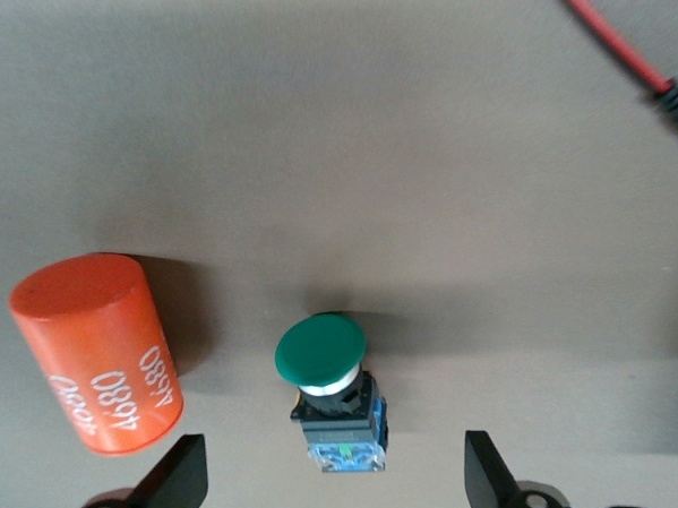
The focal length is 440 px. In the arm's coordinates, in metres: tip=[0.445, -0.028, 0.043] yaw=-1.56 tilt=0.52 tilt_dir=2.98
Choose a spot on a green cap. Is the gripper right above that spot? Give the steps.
Green cap: at (320, 350)
Going straight down, the gripper lands at: (347, 387)
Offset right in the image ≈ -0.011 m
Offset up in the image ≈ 0.015 m
Image right, in the arm's axes = (cos(yaw), sin(yaw)) = (cos(-1.56), sin(-1.56)) = (0.011, -1.000)
Image up, in the arm's axes = (-sin(yaw), cos(yaw)) = (1.000, 0.011)
Move = offset right × image right + offset up × image up = -0.011 × (0.011, -1.000) + 0.015 × (1.000, 0.011) = (0.015, 0.011) m
New position = tip + move = (0.445, -0.028) + (0.015, 0.011) = (0.460, -0.017) m
Length of the move = √(0.015² + 0.011²) = 0.019 m
Lined up (within 0.02 m)? 0.019 < 0.02, so yes
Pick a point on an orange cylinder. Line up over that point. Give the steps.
Orange cylinder: at (84, 311)
Going straight down, the gripper lands at: (347, 387)
Offset right in the image ≈ -0.095 m
Offset up in the image ≈ 0.044 m
Image right, in the arm's axes = (cos(yaw), sin(yaw)) = (cos(-1.56), sin(-1.56)) = (0.011, -1.000)
Image up, in the arm's axes = (-sin(yaw), cos(yaw)) = (1.000, 0.011)
Move = offset right × image right + offset up × image up = -0.095 × (0.011, -1.000) + 0.044 × (1.000, 0.011) = (0.043, 0.095) m
New position = tip + move = (0.445, -0.028) + (0.043, 0.095) = (0.488, 0.067) m
Length of the move = √(0.043² + 0.095²) = 0.104 m
Lined up before the move (within 0.02 m)? 0.104 ≥ 0.02, so no
